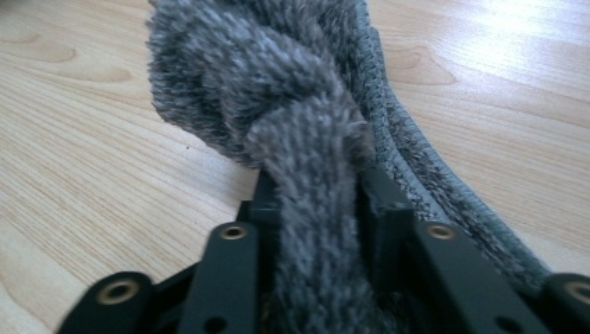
Which is nearer to us in this shot, the surface at (515, 251) or the surface at (171, 304)? the surface at (171, 304)
Distance of the grey cloth at (278, 105) from the lens? about 76 mm
how far is it the surface at (345, 167) to the grey cloth at (278, 105) about 23 mm
How do the surface at (567, 269) and the surface at (411, 270) compare, which is closer to the camera? the surface at (411, 270)
How far does the surface at (345, 167) lie from the point of view of this shot? about 76 mm
depth from camera for the surface at (394, 64) about 152 mm
distance camera the surface at (368, 103) about 112 mm
